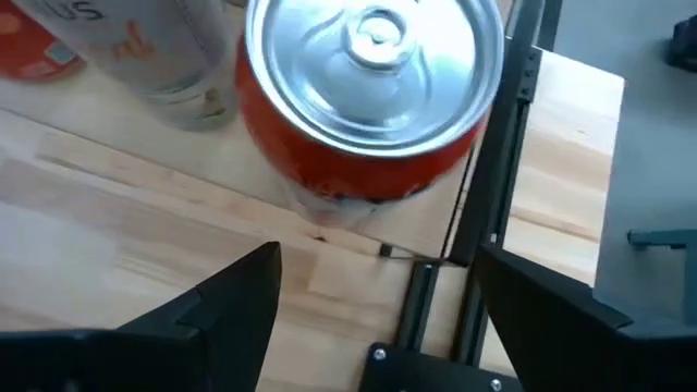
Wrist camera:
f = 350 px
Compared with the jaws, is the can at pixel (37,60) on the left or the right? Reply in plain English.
Left for the can at pixel (37,60).

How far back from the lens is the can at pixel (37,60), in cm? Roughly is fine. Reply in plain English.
The depth is 16cm.

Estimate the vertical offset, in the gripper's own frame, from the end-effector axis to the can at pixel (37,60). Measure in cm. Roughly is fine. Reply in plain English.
Roughly 6cm up.

